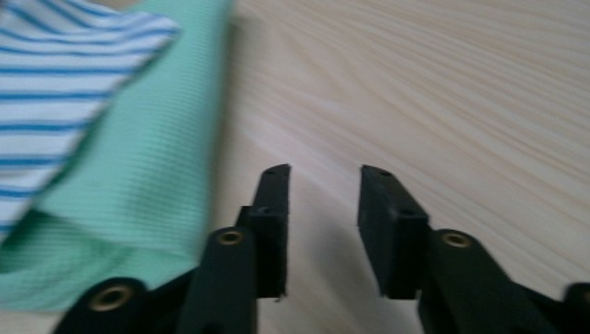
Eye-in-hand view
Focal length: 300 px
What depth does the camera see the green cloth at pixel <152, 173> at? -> It's about 123 mm away.
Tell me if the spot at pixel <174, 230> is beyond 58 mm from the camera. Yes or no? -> Yes.
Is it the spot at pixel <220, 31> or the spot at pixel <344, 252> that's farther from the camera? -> The spot at pixel <220, 31> lies farther out.
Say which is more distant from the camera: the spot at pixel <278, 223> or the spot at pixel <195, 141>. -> The spot at pixel <195, 141> is the farther one.
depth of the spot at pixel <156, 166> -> It's about 124 mm away.
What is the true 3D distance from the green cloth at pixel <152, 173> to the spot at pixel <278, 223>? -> I get 75 mm.
